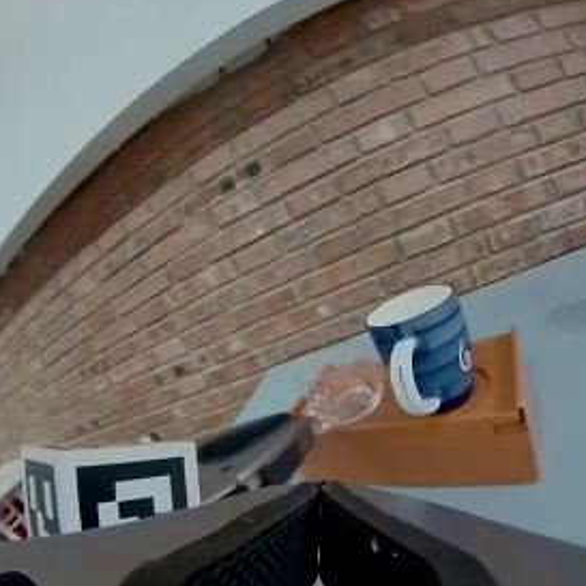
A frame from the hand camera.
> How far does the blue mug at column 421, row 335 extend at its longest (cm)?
Approximately 10.4 cm.
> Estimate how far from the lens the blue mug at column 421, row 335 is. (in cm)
Approximately 22.4 cm.
